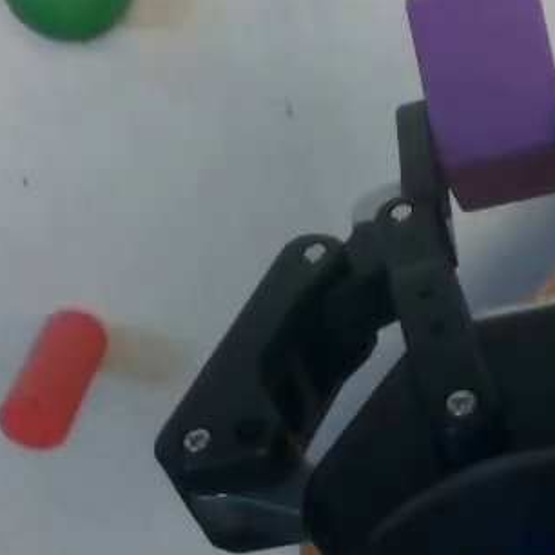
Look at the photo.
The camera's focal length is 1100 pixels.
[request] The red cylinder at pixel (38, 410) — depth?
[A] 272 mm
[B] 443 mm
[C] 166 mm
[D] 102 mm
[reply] [B]
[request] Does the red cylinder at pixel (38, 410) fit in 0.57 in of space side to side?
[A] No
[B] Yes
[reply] [A]
